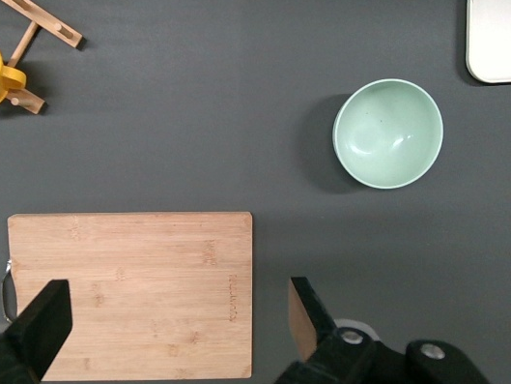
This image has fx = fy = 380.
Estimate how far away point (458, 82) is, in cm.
50.3
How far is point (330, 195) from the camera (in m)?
0.516
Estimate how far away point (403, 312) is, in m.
0.534
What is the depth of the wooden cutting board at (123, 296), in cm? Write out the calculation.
True span ≈ 32.4 cm
Edges: (16, 297), (251, 295)
Span in pixels = √((251 - 16)² + (297 - 295)²) = 235 px
Distance = focal length · true span / span in pixels = 380 · 32.4 / 235 = 52.4 cm
